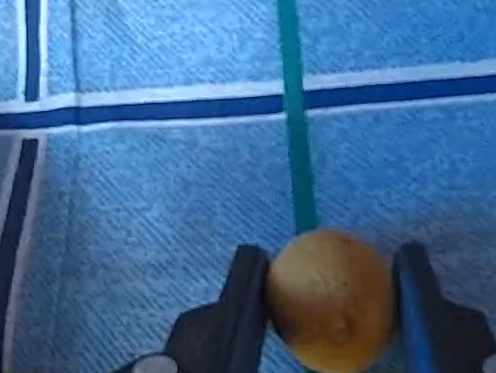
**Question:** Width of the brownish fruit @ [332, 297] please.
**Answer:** I'd put it at 2.8 centimetres.

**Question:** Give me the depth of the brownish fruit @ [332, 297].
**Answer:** The camera is 10.3 centimetres from the brownish fruit @ [332, 297].

